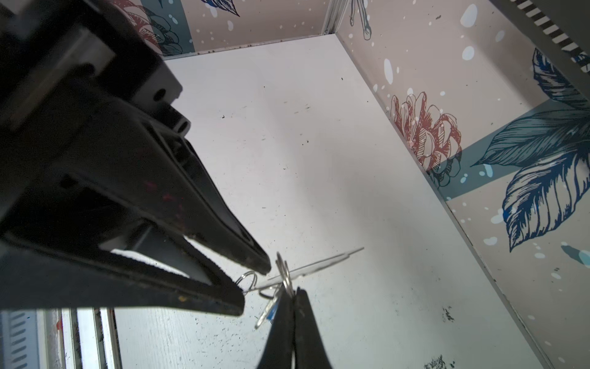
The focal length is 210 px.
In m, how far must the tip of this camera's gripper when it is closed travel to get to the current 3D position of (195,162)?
0.081

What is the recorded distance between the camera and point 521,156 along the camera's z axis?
0.400 m

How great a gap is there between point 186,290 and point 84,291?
2.9 centimetres

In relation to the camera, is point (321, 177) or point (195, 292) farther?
point (321, 177)

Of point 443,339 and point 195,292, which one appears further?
point 443,339

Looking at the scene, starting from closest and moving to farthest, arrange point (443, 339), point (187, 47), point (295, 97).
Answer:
point (443, 339), point (295, 97), point (187, 47)

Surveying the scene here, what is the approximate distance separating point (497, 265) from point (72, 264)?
71.1cm

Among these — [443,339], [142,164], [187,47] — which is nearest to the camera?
[142,164]

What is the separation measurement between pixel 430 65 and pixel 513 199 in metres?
0.331

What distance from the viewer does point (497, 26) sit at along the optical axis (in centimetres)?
37.7

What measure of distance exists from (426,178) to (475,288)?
25.8cm

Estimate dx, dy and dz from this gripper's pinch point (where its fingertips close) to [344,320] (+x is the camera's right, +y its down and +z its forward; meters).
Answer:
(0.095, 0.198, 0.300)

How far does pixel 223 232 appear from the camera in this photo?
0.082 m

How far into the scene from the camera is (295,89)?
574 mm

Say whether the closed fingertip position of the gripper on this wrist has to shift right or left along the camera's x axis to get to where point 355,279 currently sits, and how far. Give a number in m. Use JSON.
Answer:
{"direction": "right", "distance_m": 0.125}

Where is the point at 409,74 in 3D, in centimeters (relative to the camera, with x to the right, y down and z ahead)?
(30.3, -26.4, 54.7)

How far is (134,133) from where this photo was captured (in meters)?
0.062

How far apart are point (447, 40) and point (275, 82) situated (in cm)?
40.4

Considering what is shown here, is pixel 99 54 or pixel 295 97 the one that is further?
pixel 295 97

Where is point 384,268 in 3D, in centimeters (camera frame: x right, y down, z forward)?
(19.3, 17.5, 44.3)

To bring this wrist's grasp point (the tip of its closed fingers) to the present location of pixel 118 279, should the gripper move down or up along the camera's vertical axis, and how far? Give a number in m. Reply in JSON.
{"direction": "up", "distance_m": 0.020}

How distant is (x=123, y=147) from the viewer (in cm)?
6.1

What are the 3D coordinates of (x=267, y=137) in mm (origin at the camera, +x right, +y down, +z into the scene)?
(-66, -100, 506)

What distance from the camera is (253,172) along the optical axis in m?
0.468

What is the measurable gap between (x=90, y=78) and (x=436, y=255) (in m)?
0.596

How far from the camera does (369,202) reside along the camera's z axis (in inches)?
19.38

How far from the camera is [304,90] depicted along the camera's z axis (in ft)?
1.899
